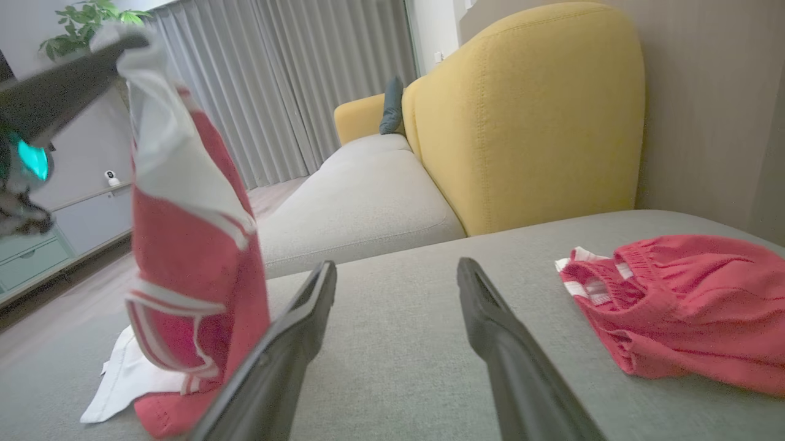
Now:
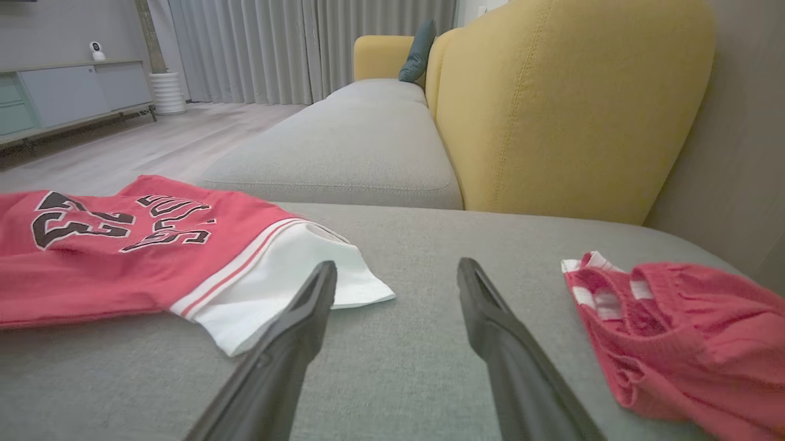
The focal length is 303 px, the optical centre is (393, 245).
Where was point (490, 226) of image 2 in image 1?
[488, 247]
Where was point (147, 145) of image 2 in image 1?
hidden
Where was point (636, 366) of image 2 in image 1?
[626, 336]
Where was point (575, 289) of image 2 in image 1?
[566, 284]
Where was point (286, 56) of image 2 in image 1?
[276, 139]
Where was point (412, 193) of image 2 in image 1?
[415, 233]
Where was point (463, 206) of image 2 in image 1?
[465, 233]
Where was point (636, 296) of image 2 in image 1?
[624, 276]
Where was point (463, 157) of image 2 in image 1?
[453, 189]
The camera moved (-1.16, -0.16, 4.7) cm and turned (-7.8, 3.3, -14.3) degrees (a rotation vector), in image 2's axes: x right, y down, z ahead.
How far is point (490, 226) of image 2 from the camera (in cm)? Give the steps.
In image 1: (488, 247)
Lens distortion: small
With the camera's turn undone = (488, 247) rotated by (7.8, -3.3, 14.3) degrees = (471, 227)
Disparity in x = 471 − 490 = -19 px
Pixels from centre = 471 − 393 = 78 px
Depth = (focal length × move right − pixels from centre × move ahead) ÷ disparity = (303 × (-1.16) − 78 × 4.7) ÷ (-19) = (-351.48 − 366.6) ÷ (-19) = -718.08 ÷ (-19) = 37.8 cm
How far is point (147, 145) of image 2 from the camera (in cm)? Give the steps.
In image 1: hidden, so can't triangulate
Estimated depth ≈ 196.8 cm
